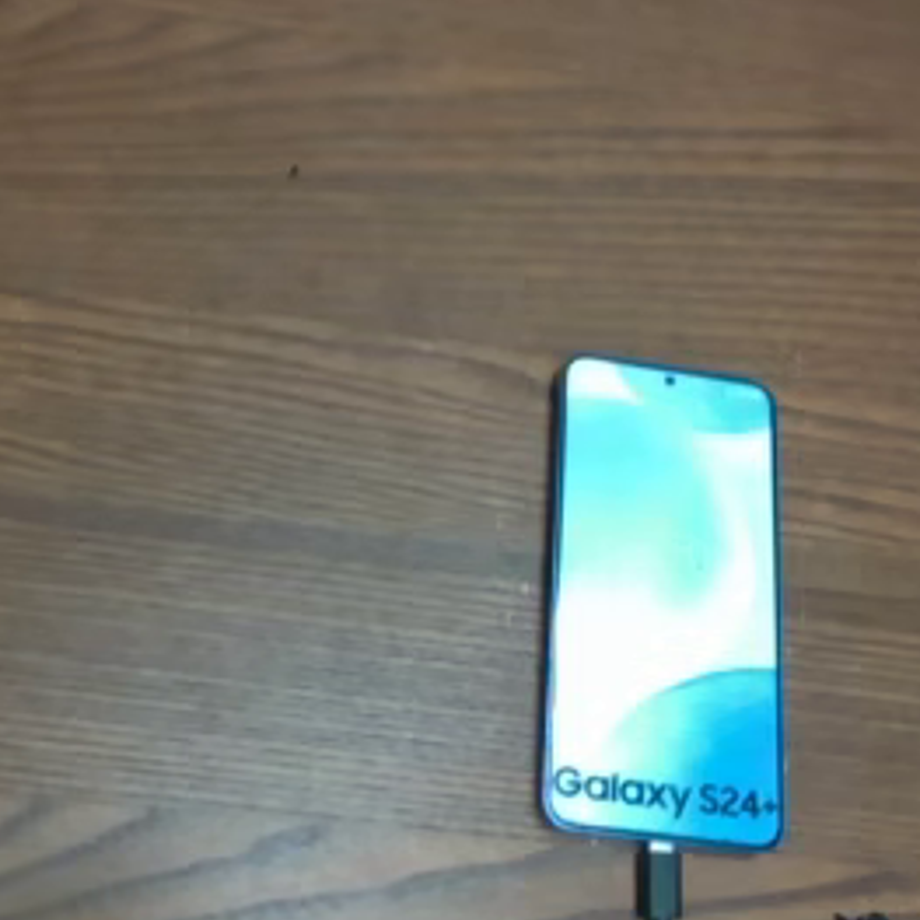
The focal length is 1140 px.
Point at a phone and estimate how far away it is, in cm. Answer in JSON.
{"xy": [662, 673], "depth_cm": 35.1}
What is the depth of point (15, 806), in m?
0.322
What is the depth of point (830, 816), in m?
0.353
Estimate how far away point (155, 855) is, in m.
0.323
